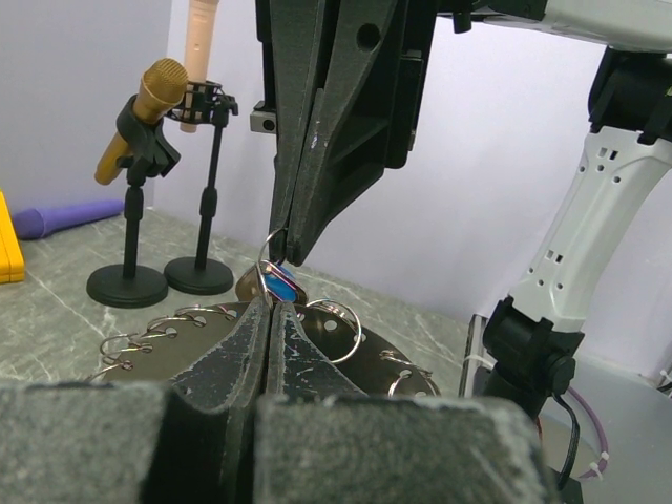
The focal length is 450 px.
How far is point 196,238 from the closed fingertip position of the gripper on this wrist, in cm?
75.0

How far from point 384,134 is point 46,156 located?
0.706 meters

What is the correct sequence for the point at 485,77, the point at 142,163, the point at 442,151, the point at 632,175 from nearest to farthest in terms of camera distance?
the point at 632,175, the point at 142,163, the point at 485,77, the point at 442,151

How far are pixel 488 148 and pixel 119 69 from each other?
2.131ft

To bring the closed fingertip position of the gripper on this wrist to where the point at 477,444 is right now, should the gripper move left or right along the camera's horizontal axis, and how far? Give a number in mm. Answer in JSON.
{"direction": "right", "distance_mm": 30}

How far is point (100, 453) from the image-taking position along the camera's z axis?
0.030 meters

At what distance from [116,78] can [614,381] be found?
0.962 meters

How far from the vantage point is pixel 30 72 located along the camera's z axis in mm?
625

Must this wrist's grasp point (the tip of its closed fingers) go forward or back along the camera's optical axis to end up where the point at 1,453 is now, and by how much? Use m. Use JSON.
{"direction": "back", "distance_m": 0.119}

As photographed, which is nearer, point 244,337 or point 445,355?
point 244,337

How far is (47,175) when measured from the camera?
708mm

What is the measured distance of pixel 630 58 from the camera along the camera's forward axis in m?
0.414

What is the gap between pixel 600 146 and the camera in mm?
436

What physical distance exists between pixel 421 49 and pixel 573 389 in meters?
0.615

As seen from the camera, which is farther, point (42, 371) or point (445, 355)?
point (445, 355)

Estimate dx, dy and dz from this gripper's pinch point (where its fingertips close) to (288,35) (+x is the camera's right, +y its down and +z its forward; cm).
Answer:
(0.3, -9.5, 1.2)

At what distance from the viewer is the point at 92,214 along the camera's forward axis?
80.1cm

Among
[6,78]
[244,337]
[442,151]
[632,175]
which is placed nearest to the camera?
[244,337]

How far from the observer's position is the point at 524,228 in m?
0.761

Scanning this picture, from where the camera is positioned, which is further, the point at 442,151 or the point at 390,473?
the point at 442,151

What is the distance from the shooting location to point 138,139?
0.524 meters

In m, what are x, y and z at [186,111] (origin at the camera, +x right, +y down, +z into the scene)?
(-0.210, -0.196, 0.617)

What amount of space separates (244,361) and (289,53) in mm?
116

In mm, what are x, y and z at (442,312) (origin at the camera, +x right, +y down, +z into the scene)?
(190, 110, 843)

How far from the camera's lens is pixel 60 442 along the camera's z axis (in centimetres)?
3.0

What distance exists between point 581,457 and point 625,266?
33.4 cm

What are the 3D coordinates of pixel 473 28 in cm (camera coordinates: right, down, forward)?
(20.4, -33.6, 70.2)
